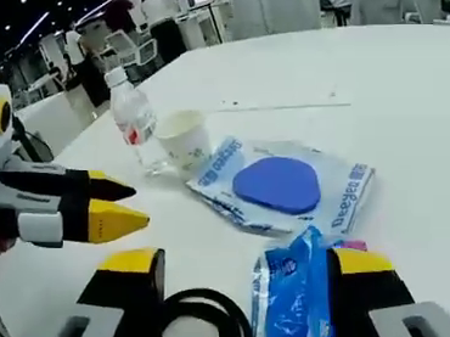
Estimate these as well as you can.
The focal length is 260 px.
Does the width of the paper cup exceed 1 inch?
Yes.
I want to know how far the paper cup is from the camera.
Estimated at 12.9 inches.
